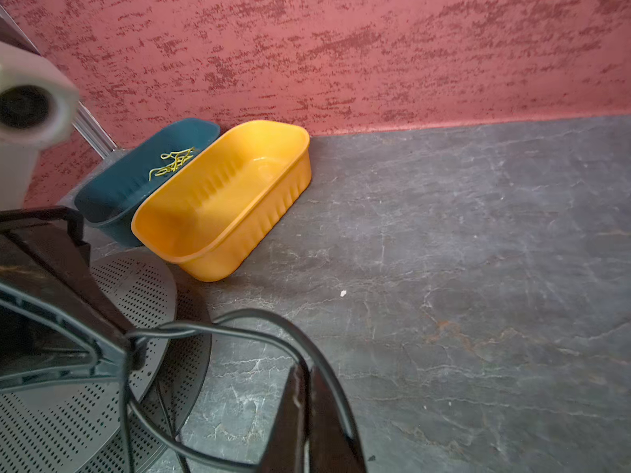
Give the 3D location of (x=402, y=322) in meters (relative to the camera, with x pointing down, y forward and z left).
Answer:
(0.074, 0.254, -0.079)

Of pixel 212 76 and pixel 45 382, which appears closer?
pixel 45 382

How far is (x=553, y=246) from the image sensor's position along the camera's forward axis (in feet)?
0.876

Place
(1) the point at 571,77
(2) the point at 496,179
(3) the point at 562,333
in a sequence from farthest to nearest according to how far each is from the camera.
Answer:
(1) the point at 571,77 → (2) the point at 496,179 → (3) the point at 562,333

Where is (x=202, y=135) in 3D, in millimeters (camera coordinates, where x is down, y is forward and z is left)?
(-179, 485, 214)

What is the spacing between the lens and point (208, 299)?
31.5cm

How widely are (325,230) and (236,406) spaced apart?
0.652ft

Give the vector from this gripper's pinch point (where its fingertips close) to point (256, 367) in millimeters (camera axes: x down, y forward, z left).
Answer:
(70, 160, 52)

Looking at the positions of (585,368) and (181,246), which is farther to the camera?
(181,246)

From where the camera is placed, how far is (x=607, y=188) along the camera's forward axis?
29.3 centimetres

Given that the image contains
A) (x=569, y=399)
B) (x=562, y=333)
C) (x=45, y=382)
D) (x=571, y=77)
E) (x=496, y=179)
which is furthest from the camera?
(x=571, y=77)

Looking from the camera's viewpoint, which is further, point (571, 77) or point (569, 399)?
point (571, 77)

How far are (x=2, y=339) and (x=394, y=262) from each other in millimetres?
287

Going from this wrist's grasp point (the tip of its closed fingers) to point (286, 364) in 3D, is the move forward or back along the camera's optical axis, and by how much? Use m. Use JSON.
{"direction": "forward", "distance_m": 0.156}

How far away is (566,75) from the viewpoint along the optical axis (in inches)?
13.90

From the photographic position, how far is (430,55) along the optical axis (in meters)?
0.368

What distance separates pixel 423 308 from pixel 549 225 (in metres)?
0.155

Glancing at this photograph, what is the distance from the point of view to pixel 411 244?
302 mm

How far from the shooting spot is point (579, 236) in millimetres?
267

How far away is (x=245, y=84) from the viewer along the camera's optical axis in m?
0.466

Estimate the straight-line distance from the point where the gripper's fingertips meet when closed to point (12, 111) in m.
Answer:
0.147

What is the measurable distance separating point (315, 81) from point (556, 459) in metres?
0.474

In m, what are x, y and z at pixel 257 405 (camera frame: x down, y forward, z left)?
(0.139, 0.236, 0.052)

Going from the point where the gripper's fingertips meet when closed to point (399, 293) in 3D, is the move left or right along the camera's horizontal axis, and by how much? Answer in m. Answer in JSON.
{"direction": "right", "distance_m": 0.088}

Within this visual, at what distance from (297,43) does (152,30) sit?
0.853 ft

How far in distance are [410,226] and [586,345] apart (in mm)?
165

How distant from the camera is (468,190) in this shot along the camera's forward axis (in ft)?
1.078
